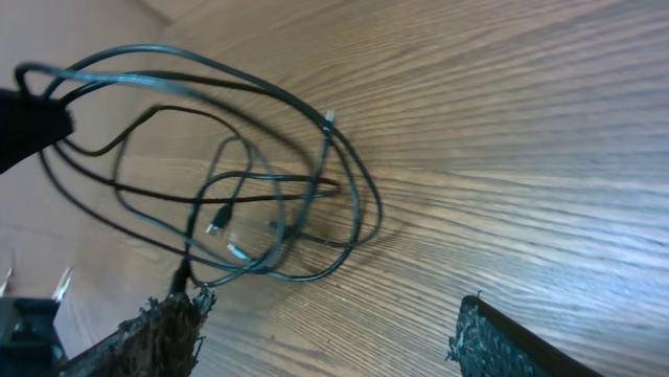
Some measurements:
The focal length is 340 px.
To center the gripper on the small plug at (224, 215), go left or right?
left
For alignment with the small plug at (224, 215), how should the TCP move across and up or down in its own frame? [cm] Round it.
left 14 centimetres; down 15 centimetres
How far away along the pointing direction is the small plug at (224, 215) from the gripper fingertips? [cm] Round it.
32 centimetres
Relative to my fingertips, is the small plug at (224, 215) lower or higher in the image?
higher
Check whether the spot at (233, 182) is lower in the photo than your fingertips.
no
